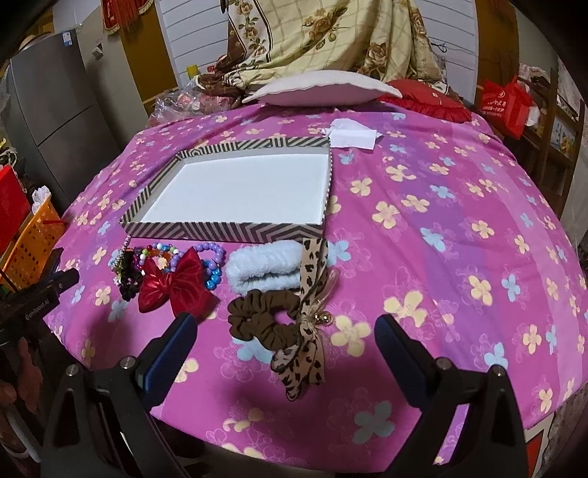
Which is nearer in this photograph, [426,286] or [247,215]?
[426,286]

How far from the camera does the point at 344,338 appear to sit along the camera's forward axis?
0.625 ft

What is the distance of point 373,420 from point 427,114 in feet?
2.519

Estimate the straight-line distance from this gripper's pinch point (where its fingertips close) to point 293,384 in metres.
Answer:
0.052

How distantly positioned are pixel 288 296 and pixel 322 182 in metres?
0.209

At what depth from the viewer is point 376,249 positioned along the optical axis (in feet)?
0.794

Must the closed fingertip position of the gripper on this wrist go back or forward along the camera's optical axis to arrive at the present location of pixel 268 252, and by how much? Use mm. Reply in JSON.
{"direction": "forward", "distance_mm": 83}

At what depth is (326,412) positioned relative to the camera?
151mm

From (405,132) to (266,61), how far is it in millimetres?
777

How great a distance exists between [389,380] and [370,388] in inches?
0.71

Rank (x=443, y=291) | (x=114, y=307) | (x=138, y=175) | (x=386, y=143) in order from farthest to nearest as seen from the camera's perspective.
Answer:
(x=138, y=175) > (x=386, y=143) > (x=114, y=307) > (x=443, y=291)

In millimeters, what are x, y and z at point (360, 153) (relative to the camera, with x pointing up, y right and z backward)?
(177, 139, -366)

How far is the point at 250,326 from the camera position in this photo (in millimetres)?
192

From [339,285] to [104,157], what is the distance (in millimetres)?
1647

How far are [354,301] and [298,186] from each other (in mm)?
199

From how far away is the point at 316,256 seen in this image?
0.624ft

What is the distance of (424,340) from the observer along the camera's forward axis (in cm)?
17.1

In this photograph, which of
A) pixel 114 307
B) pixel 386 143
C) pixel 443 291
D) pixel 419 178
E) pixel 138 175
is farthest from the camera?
pixel 138 175

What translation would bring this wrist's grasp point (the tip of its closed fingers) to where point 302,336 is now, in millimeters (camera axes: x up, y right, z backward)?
(-27, 13, -32)

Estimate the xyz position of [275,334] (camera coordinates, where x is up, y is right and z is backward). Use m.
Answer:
(-0.071, -0.007, -0.184)

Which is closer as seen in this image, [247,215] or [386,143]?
[247,215]

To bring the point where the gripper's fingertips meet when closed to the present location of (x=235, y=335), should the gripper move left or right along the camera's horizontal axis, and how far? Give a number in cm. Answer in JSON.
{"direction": "left", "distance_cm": 4.6}

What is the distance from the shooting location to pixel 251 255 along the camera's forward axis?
0.207m

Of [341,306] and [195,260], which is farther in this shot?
[195,260]

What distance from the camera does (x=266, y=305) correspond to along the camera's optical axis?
0.640ft

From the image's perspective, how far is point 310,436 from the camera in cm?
13.9

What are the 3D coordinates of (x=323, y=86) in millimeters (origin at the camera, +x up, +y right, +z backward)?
(428, 102, -464)
